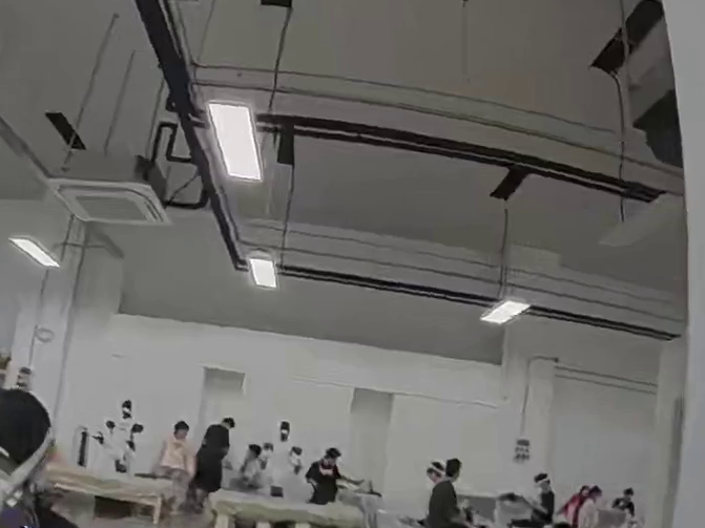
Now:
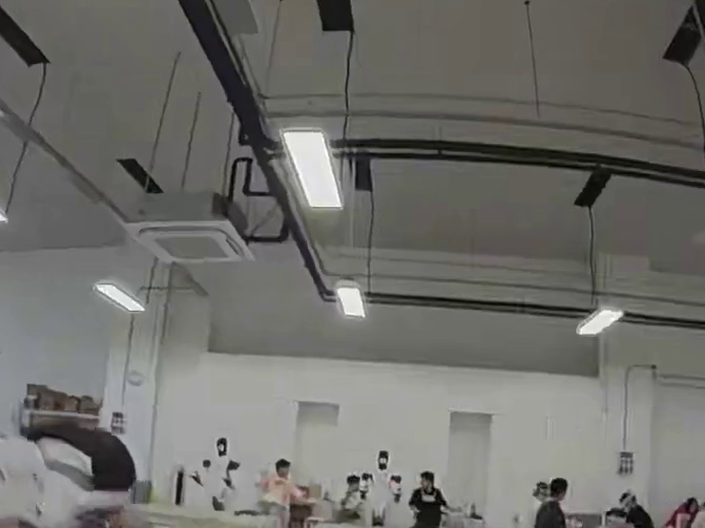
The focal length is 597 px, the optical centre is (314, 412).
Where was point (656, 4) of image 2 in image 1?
[589, 16]
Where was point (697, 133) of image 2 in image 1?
[614, 141]
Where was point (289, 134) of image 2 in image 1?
[215, 105]
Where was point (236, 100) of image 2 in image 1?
[168, 66]
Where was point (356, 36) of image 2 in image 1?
[293, 13]
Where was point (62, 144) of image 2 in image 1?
out of view
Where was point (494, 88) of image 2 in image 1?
[423, 78]
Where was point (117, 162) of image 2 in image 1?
[44, 116]
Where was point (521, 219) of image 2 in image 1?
[437, 206]
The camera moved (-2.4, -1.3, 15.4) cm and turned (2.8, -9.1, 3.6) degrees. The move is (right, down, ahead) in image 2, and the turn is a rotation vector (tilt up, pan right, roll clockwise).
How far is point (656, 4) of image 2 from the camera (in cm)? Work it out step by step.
Same point in image 1: (589, 16)
Lens distortion: too large to triangulate
Depth by eye ≈ 377.5 cm
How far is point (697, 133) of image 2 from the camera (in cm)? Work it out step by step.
Same point in image 1: (614, 141)
Lens distortion: too large to triangulate
Depth by eye ≈ 527.6 cm
